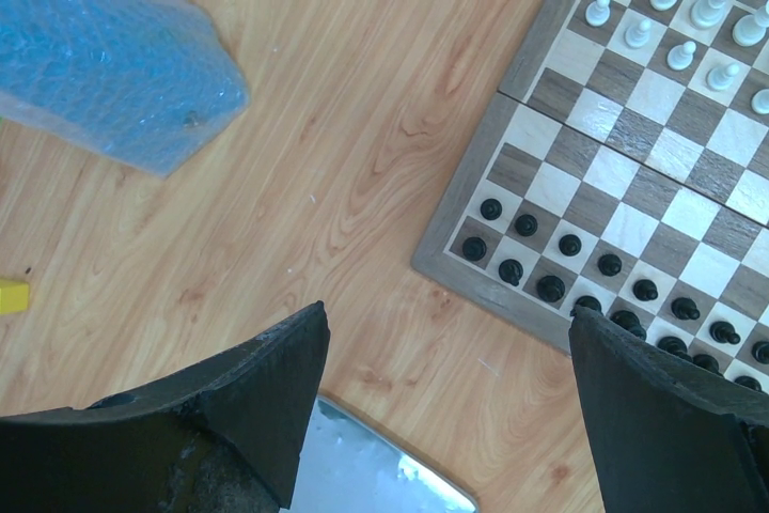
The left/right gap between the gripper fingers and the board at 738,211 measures 20 centimetres to the right.
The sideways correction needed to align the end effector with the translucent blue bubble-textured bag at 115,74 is 20 centimetres to the left.
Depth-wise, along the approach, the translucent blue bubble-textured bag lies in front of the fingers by 18 centimetres.
